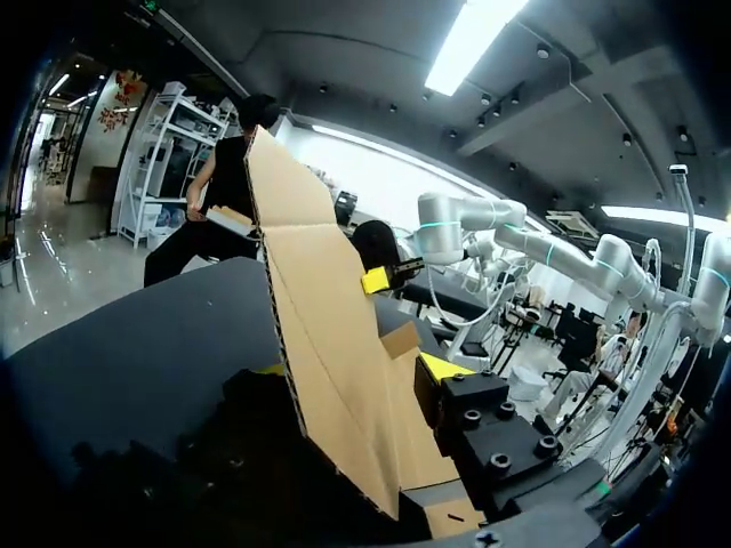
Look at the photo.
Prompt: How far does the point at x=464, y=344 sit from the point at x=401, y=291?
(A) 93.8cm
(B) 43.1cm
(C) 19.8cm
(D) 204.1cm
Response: (A)

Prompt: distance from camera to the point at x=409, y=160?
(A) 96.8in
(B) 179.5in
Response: (B)

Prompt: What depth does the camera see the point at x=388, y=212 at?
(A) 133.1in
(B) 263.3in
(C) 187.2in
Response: (C)

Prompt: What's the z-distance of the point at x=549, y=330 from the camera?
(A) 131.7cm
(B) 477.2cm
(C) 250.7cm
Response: (B)

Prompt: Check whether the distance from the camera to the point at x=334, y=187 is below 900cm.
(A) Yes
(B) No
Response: (A)

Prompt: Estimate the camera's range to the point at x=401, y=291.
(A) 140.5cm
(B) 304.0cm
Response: (A)

